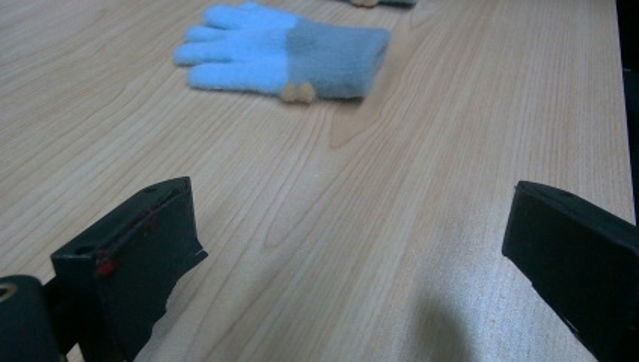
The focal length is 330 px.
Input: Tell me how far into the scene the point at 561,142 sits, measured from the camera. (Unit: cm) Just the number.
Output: 15.9
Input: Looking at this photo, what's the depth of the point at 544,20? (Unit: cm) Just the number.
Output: 23.4
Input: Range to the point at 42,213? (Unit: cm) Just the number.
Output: 13.7
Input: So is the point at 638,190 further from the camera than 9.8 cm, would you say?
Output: Yep.
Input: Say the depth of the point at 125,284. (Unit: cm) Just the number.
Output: 6.4
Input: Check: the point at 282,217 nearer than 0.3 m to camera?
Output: Yep.
